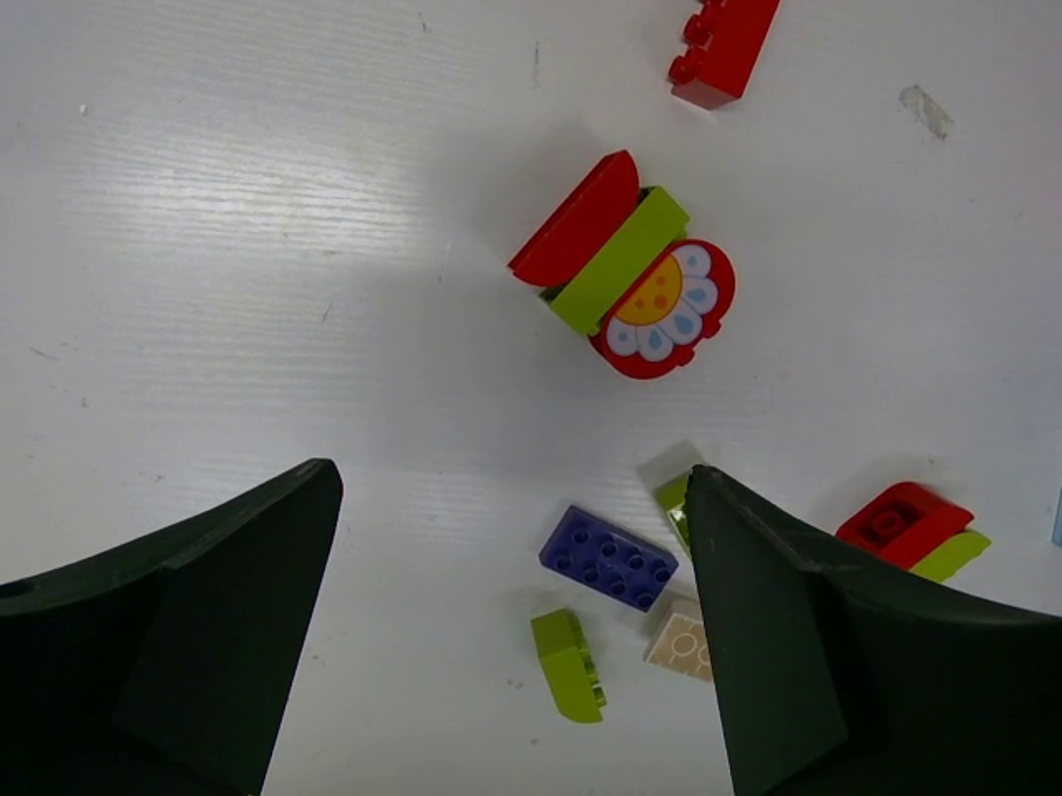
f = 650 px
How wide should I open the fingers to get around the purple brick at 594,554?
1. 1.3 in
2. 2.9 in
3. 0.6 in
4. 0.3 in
1
